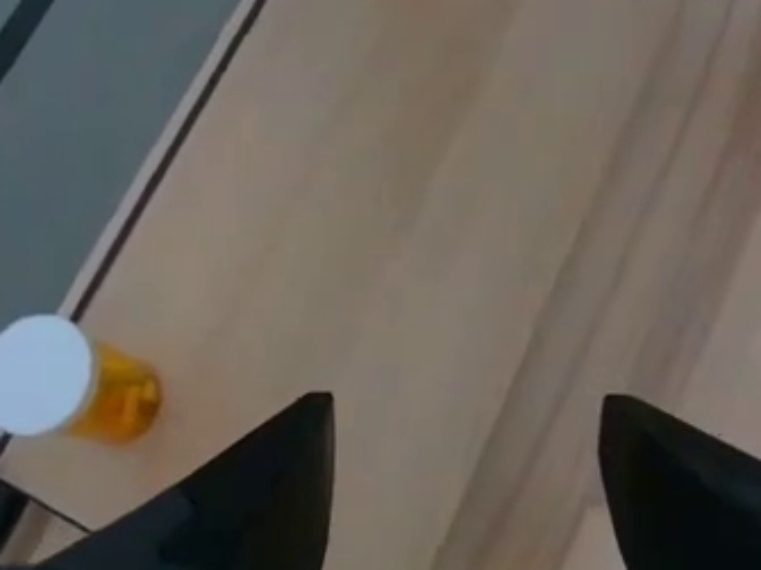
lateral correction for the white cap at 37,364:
Left.
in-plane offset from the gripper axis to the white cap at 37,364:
5.8 inches to the left, 2.2 inches down.
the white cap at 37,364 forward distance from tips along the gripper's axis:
5.8 inches.
